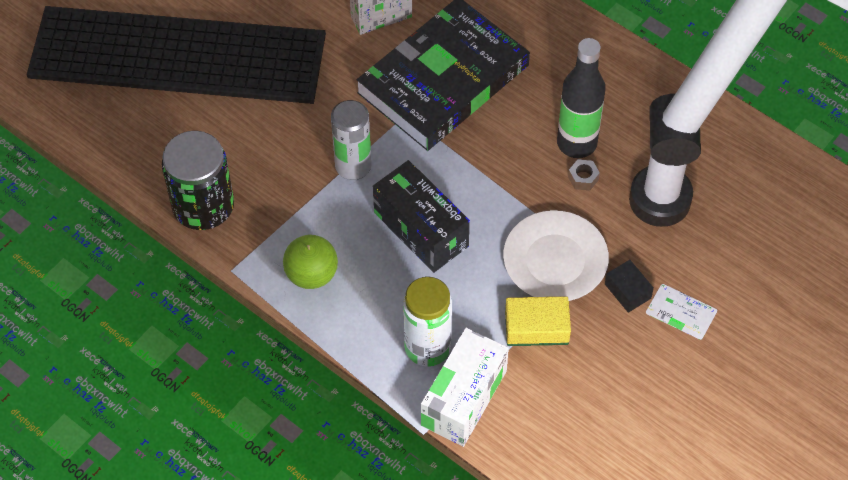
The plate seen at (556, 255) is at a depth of 8.2 ft.
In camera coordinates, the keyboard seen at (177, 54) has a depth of 8.7 ft.
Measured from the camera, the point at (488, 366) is 7.7 ft away.
